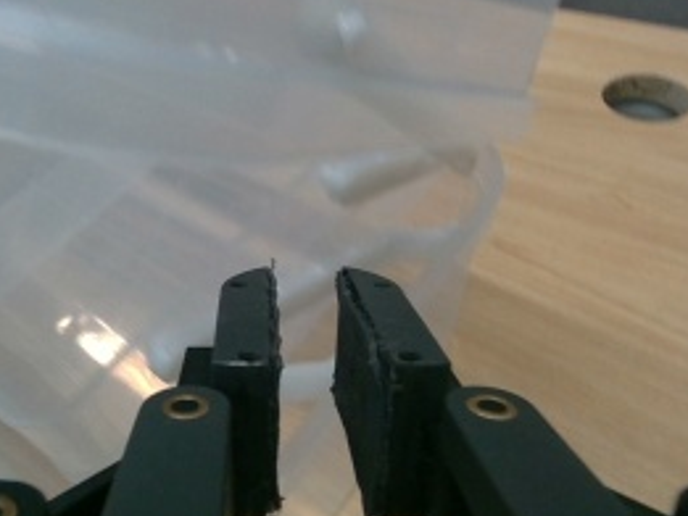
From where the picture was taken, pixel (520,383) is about 26 centimeters away.
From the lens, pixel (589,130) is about 37 centimeters away.
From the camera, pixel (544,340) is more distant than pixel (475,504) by 21 centimeters.
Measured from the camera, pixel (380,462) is 8 centimeters away.
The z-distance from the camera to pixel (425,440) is 8 centimeters.
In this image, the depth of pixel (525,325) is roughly 28 centimeters.
